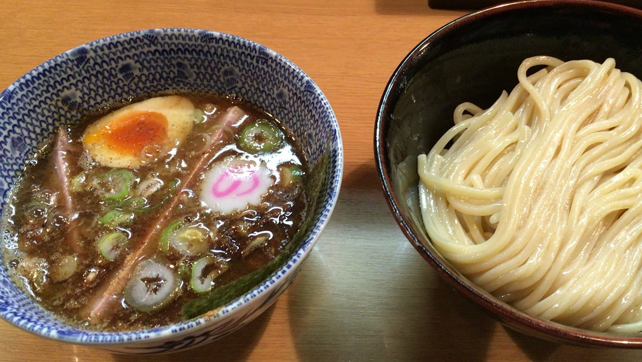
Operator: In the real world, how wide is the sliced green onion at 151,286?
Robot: 23 millimetres
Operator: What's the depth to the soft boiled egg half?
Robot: 268 millimetres
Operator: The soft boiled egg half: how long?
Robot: 54 millimetres
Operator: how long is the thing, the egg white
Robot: 55 millimetres
